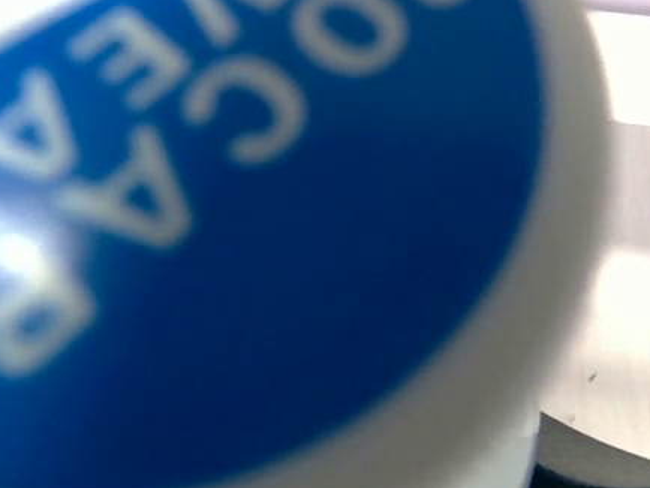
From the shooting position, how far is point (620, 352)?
0.232m

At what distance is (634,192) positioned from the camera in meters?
0.273

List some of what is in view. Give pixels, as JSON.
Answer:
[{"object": "blue cap", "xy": [177, 196]}]

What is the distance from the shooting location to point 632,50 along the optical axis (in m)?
0.385

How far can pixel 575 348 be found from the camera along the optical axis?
232 mm

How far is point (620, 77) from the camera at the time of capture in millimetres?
367

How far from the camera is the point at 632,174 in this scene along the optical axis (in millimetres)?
279
